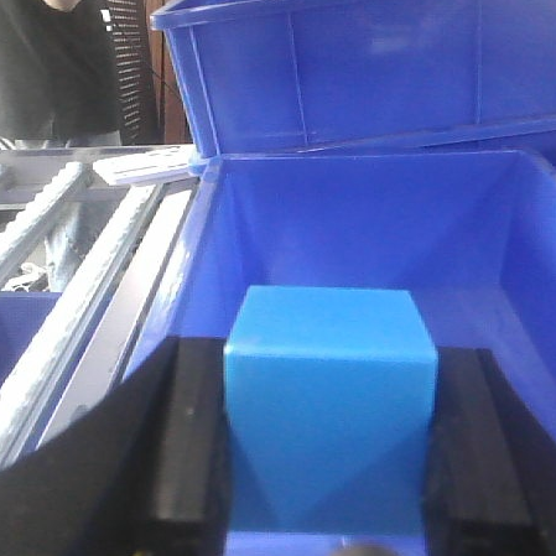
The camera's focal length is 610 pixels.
Straight-line distance, the small light-blue cube block to the big blue plastic bin: 53.9 cm.
The real width of the small light-blue cube block is roughly 3.3 cm.
